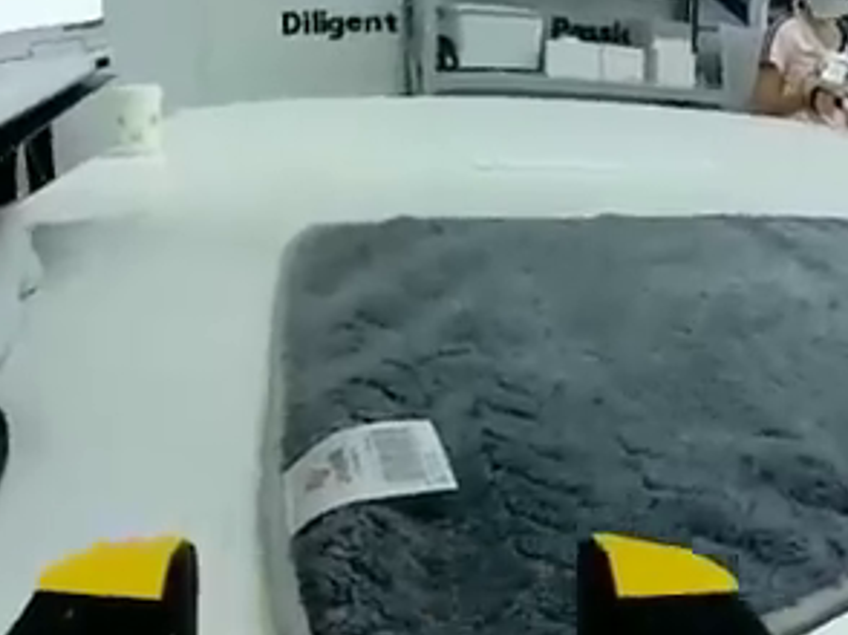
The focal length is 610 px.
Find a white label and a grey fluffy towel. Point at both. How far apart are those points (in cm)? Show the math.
White label: pixel (385, 457), depth ≈ 18.1 cm
Grey fluffy towel: pixel (803, 399), depth ≈ 20.8 cm
Offset across the image ≈ 17.6 cm
Depth offset = 20.8 − 18.1 = 2.7 cm
Total distance = √(offset across the image² + depth offset²) = √(17.6² + 2.7²) = 17.8 cm
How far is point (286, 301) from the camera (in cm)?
30.0
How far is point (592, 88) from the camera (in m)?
2.395
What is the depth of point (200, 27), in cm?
259.1
